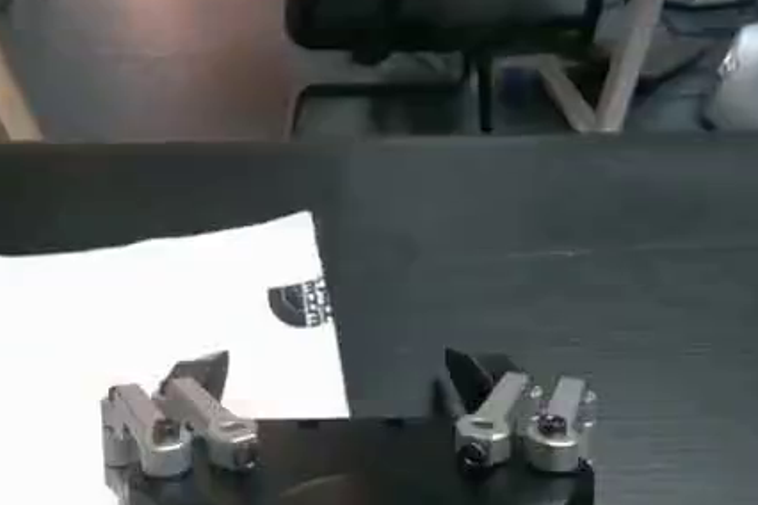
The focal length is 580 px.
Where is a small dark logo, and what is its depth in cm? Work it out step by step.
Location: (294, 303)
Edge pixels: (273, 311), (327, 300)
Apparent span = √((327 − 273)² + (311 − 300)²) = 55 px
Actual span ≈ 2.5 cm
Depth = focal length × actual span ÷ apparent span = 580 × 2.5 ÷ 55 = 26.4 cm
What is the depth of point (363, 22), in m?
1.234
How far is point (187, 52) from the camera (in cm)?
236.3
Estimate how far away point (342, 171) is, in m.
0.329
